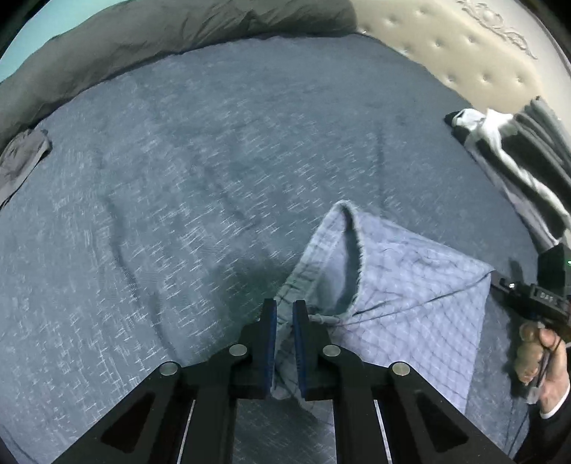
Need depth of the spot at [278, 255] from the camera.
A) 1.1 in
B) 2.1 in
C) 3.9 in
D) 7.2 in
D
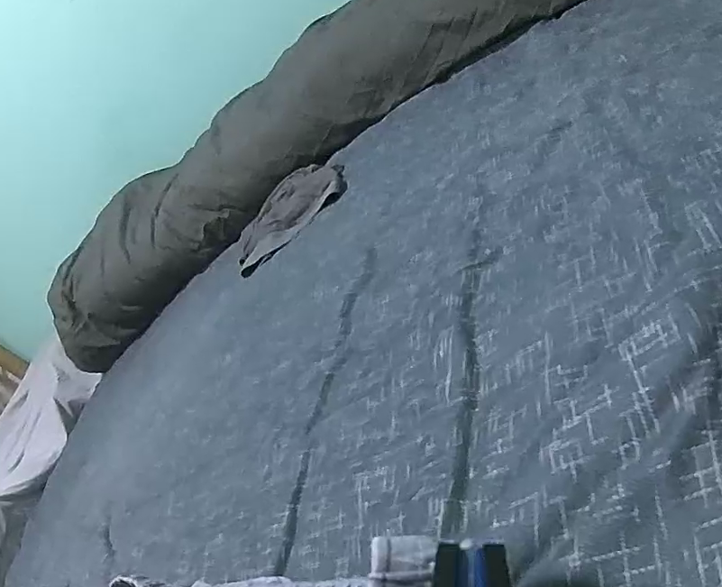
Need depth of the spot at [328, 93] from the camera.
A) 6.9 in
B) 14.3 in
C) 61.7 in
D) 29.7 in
D
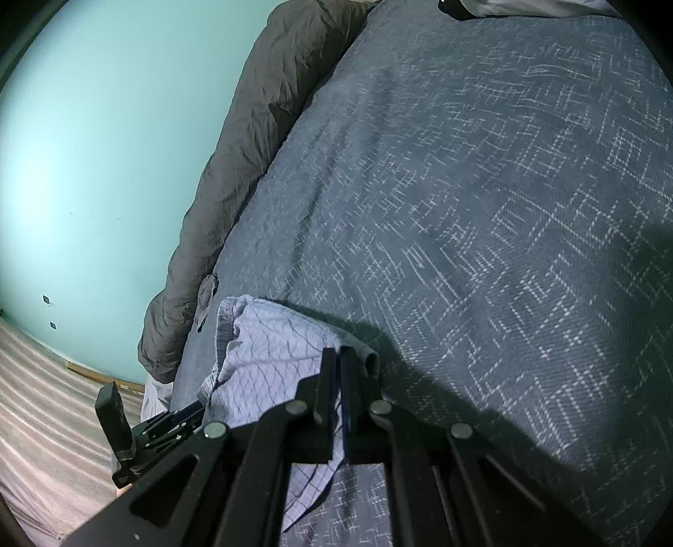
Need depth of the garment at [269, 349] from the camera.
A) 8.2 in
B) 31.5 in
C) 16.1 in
A
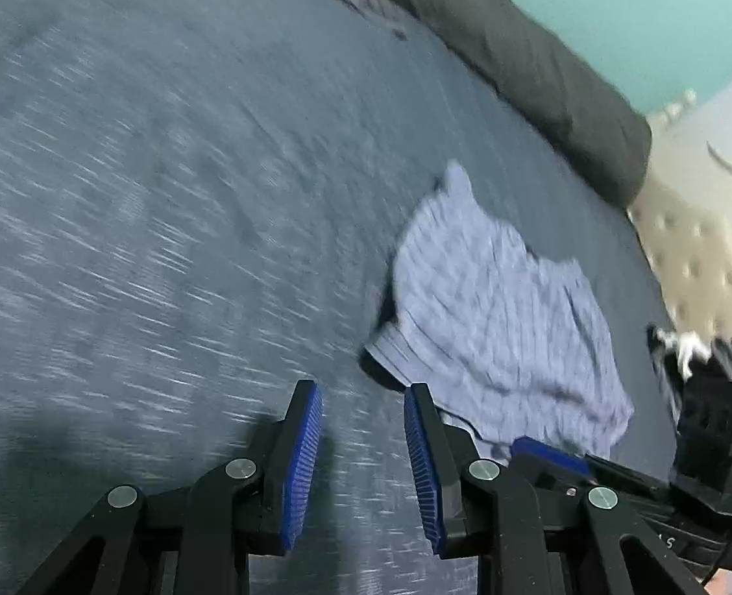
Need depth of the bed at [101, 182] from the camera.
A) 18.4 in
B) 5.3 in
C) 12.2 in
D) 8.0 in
B
